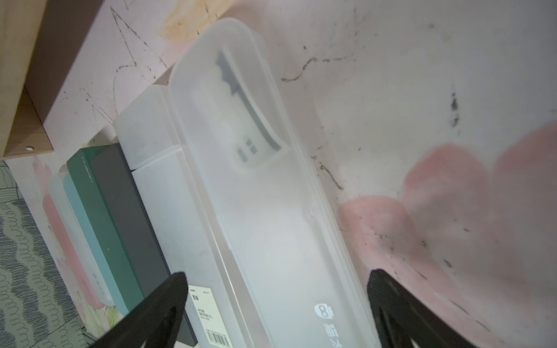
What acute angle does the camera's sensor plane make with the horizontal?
32 deg
